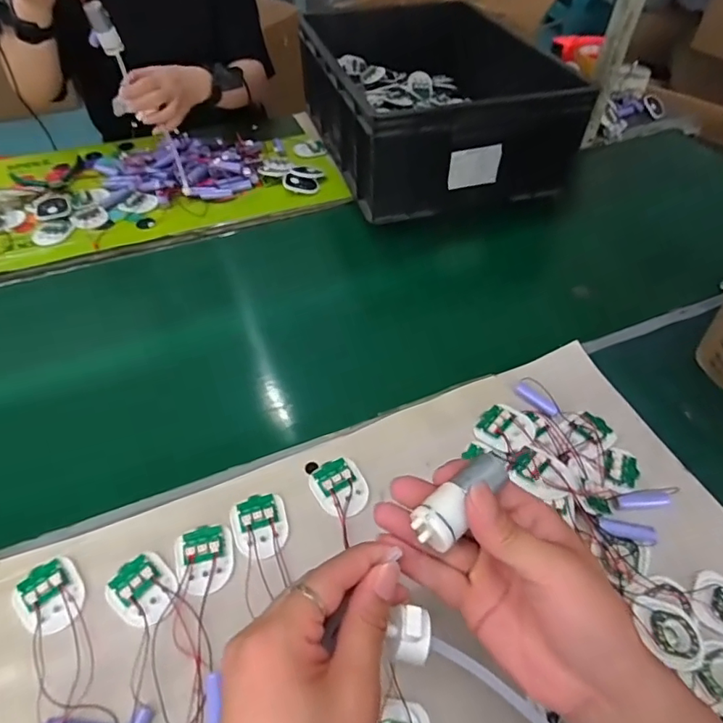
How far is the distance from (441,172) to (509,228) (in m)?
0.179

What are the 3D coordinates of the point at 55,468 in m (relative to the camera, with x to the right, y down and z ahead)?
(-0.455, 0.159, 0.769)

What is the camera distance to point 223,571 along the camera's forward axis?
0.450 meters

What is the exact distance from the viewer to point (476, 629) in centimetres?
29.5

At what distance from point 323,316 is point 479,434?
51.1 centimetres

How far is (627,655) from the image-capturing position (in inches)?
9.99

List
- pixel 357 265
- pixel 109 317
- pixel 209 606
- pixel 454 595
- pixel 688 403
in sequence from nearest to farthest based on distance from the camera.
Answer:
pixel 454 595 < pixel 209 606 < pixel 688 403 < pixel 109 317 < pixel 357 265

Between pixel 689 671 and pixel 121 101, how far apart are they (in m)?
0.971

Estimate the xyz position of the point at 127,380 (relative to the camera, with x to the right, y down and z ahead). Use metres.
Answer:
(-0.396, 0.032, 0.875)

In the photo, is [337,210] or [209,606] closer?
[209,606]

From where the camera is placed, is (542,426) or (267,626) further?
(542,426)

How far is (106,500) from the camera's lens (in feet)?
2.662

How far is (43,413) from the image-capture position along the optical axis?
2.536 ft

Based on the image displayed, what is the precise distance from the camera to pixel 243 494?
493 millimetres

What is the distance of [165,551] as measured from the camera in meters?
0.459

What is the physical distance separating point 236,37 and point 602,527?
112.5 centimetres

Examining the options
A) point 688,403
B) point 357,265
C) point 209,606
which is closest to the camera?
point 209,606

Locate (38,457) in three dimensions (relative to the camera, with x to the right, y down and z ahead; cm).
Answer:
(-47.0, 13.9, 75.4)

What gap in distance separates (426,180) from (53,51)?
0.612 meters

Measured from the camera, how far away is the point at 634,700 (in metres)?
0.257

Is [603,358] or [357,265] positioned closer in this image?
[603,358]

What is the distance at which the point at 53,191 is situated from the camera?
84.8 cm

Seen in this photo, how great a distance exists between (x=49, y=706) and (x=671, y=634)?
476 mm
